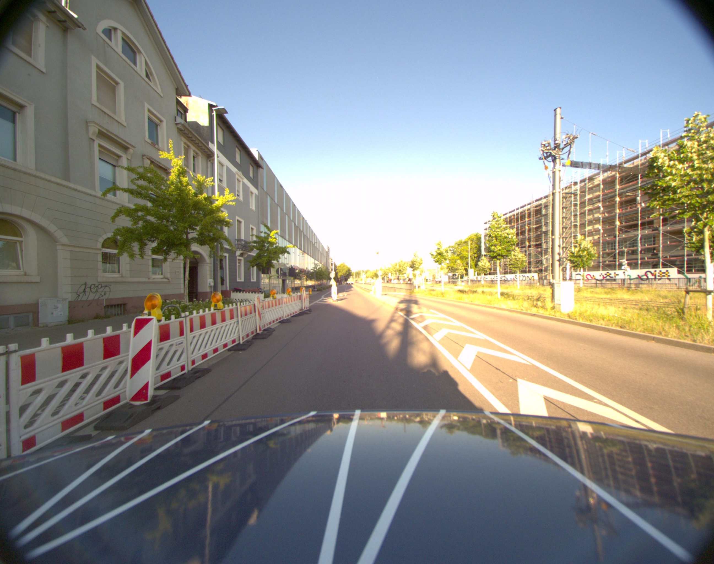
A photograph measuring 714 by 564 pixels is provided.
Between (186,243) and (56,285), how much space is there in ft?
14.6

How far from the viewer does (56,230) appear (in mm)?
8884

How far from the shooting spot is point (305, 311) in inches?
537

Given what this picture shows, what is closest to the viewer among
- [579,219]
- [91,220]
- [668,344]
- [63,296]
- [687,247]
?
[668,344]

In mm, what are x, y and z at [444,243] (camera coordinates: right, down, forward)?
(9262, -4491, 27017)

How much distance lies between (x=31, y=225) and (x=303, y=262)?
49.9m

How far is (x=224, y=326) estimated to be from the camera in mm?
5588

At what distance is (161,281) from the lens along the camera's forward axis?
45.1 ft

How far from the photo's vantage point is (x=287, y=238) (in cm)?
4306

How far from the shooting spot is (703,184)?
6885mm

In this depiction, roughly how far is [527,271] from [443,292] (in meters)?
51.1

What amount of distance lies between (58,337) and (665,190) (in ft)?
61.3

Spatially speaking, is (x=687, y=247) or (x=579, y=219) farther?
(x=579, y=219)

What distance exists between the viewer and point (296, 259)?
5051 cm

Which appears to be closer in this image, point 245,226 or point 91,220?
point 91,220

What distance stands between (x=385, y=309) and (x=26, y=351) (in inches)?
530

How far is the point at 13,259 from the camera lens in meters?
8.31

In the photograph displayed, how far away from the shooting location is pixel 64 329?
8.79 metres

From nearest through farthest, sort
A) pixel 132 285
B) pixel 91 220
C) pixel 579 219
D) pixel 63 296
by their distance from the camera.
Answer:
1. pixel 63 296
2. pixel 91 220
3. pixel 132 285
4. pixel 579 219

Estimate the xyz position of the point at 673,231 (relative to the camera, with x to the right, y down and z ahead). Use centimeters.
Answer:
(4596, -776, 3652)

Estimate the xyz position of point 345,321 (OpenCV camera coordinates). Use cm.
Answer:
(-56, 158, 1085)

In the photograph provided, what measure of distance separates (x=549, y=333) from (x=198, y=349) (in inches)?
352

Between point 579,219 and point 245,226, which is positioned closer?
point 245,226
